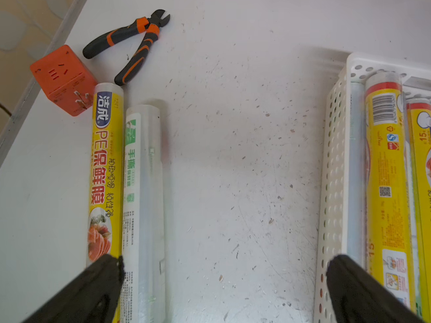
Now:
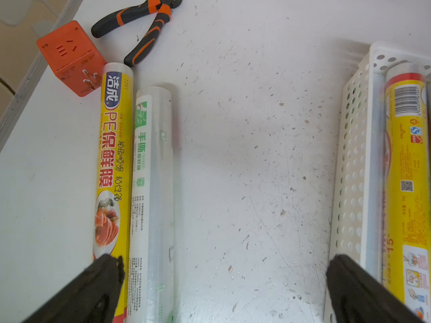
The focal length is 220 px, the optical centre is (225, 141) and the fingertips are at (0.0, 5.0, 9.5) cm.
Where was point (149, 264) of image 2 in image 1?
[140, 277]
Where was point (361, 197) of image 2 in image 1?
[341, 204]
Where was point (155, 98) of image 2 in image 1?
[144, 116]
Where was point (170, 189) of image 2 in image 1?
[160, 203]
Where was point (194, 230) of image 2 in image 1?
[185, 241]
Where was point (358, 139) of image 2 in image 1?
[339, 147]
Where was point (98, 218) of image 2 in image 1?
[91, 234]
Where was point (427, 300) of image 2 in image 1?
[406, 302]
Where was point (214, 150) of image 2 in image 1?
[203, 162]
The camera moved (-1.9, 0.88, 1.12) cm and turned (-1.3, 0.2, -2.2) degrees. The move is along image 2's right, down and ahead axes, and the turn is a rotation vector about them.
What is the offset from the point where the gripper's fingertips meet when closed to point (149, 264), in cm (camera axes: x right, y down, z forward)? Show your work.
In image 1: (140, 277)
Lens distortion: small
Corrected for the turn = (140, 277) rotated by (1.3, -0.2, 2.2) degrees = (135, 267)
Disparity in x = 135 - 149 = -14 px
Pixels from centre = 135 - 225 = -90 px
Depth = (focal length * move right - pixels from centre * move ahead) / disparity = (220 * (-1.9) - (-90) * 1.12) / (-14) = (-418 - (-100.8)) / (-14) = -317.2 / (-14) = 22.7 cm
Right of the camera ~ -7.8 cm
Down from the camera ~ 12.0 cm
Offset = (right, down, depth) - fingertips = (-7.8, 12.0, 22.7) - (0.0, 5.0, 9.5) = (-7.8, 7.0, 13.2) cm
If I closed now, would that point be between the fingertips? no
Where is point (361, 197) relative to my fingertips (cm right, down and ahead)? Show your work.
In image 1: (341, 204)
Lens distortion: small
Corrected for the turn = (341, 204) rotated by (1.3, -0.2, 2.2) degrees = (337, 203)
Disparity in x = 337 - 361 = -24 px
Pixels from centre = 337 - 225 = 112 px
Depth = (focal length * move right - pixels from centre * move ahead) / disparity = (220 * (-1.9) - 112 * 1.12) / (-24) = (-418 - 125.44) / (-24) = -543.44 / (-24) = 22.6 cm
Right of the camera ~ 14.0 cm
Down from the camera ~ 5.4 cm
Offset = (right, down, depth) - fingertips = (14.0, 5.4, 22.6) - (0.0, 5.0, 9.5) = (14.0, 0.4, 13.1) cm
If I closed now, would that point be between the fingertips? no
